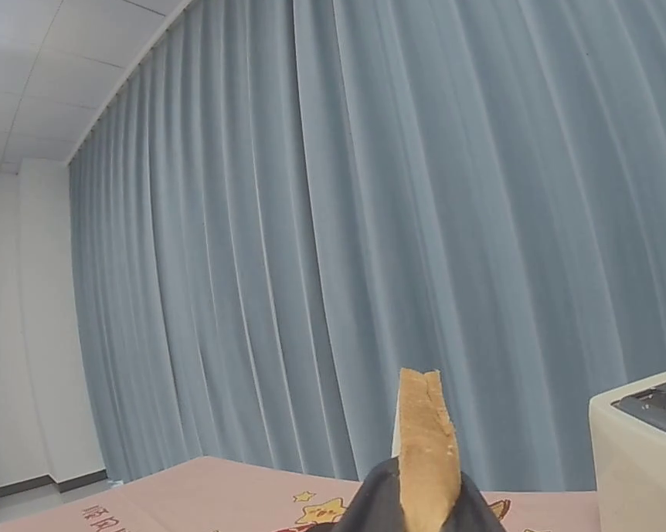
The point at <290, 11> appears at a camera distance of 4.9 feet.
The point at <420, 216> appears at a camera distance of 3.6 feet.
The point at <633, 526> appears at a camera distance of 0.7 feet.
The point at <147, 116> appears at a camera distance of 7.8 feet.
The point at <356, 198> appears at a camera distance of 4.2 feet.
The point at <151, 15> appears at a camera distance of 7.0 feet.
